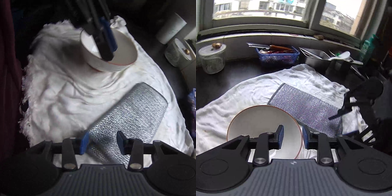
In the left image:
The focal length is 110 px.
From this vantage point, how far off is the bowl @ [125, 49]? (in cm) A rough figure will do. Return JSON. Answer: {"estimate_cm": 22}
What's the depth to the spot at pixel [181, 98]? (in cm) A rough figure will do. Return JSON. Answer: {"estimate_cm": 30}
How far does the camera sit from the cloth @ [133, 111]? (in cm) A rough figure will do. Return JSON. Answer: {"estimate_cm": 20}
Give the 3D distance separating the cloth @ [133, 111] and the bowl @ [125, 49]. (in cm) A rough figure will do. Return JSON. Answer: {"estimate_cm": 13}
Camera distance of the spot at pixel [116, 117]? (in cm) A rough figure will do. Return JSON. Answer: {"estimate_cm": 19}
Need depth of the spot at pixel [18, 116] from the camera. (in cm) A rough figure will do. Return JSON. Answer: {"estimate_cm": 15}
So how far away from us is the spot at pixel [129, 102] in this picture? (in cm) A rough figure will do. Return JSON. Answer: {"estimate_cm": 21}
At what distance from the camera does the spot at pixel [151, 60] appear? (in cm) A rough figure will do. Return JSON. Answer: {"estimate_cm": 31}
